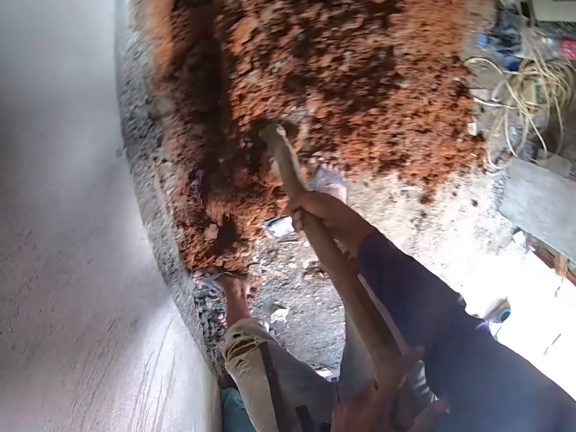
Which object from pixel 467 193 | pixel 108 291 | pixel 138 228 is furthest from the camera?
pixel 467 193

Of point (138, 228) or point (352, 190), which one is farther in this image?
point (352, 190)

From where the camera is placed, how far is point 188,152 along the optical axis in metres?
1.051

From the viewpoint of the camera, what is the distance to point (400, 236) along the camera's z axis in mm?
1096

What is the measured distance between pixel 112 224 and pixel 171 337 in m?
0.482

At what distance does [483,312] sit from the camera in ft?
4.893

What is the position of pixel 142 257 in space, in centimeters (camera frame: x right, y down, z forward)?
(-44.7, 12.5, 75.2)

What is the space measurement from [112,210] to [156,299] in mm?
353

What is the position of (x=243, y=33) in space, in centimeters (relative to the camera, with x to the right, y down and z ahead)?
(-15.0, -55.9, 70.6)

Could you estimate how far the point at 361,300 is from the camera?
310 millimetres

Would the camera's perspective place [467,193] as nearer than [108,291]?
No

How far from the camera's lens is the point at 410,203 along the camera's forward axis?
1.046 meters

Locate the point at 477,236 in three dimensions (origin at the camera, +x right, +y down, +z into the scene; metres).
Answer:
(0.958, 0.100, 1.155)

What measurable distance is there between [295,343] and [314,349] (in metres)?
0.129

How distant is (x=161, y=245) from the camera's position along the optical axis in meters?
0.938

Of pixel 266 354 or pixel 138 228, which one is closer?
pixel 266 354

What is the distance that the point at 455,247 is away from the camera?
1.169 meters

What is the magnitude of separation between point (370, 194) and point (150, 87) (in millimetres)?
903

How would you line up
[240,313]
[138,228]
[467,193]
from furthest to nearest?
1. [467,193]
2. [240,313]
3. [138,228]

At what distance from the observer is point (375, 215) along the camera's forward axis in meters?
1.034

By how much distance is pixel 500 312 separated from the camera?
1.428 meters

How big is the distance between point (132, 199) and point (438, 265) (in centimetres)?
133.3

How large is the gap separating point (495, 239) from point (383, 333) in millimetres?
1374
